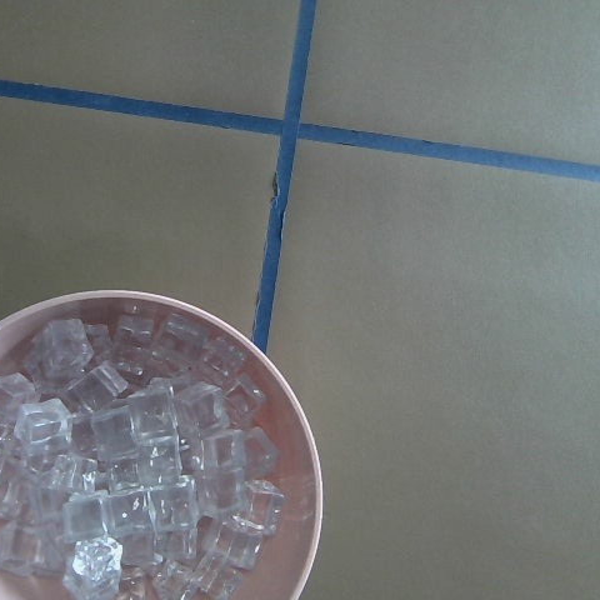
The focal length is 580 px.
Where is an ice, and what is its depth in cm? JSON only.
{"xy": [260, 513], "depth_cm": 32.3}
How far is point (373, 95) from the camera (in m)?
0.38
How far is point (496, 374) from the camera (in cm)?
37.9
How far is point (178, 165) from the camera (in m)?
0.37
